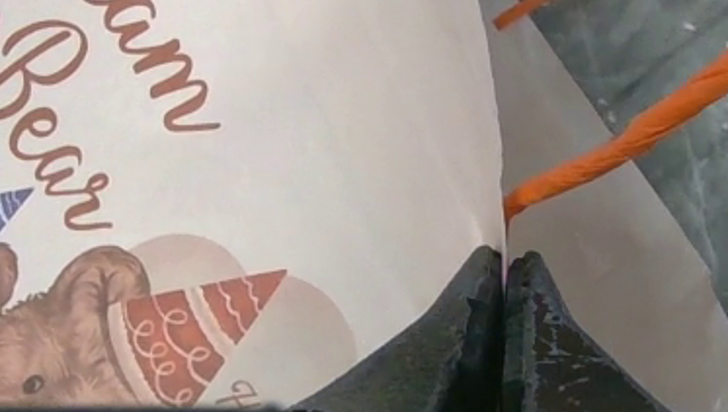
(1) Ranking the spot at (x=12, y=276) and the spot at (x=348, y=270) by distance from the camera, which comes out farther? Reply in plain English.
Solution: Between the spot at (x=12, y=276) and the spot at (x=348, y=270), the more distant from the lens is the spot at (x=12, y=276).
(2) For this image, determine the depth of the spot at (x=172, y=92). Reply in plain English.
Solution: The distance from the camera to the spot at (x=172, y=92) comes out to 24.9 centimetres.
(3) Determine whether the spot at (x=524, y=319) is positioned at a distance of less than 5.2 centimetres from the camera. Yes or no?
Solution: no
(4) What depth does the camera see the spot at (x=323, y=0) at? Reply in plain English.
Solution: The picture puts the spot at (x=323, y=0) at a depth of 21.5 centimetres.
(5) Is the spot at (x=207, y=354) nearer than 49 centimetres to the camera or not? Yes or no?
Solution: yes
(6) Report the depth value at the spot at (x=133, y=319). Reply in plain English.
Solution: From the lens, the spot at (x=133, y=319) is about 24.7 centimetres away.
